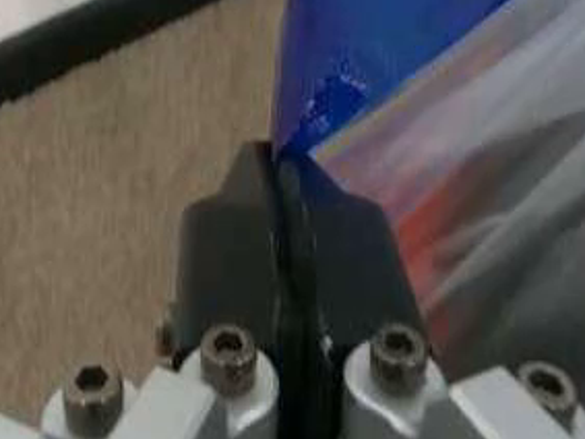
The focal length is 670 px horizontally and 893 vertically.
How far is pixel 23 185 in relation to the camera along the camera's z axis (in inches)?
19.37

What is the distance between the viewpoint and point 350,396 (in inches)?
3.49

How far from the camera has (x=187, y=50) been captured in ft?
1.888

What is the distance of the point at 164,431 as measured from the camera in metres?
0.074

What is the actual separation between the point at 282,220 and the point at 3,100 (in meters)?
0.453

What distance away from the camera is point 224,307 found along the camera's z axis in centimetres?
9.9

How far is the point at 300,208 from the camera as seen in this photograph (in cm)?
12.0

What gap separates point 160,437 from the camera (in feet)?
0.240

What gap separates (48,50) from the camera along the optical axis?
506 millimetres

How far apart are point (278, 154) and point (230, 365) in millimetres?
54

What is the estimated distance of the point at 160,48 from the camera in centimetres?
56.9

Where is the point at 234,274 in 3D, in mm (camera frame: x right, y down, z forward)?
(-9, 6, 105)

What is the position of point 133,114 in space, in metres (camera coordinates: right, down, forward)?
(-0.132, -0.065, 0.540)

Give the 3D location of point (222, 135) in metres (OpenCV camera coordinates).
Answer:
(-0.059, -0.052, 0.549)

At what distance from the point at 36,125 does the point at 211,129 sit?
143 mm

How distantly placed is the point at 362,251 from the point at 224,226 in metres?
0.023
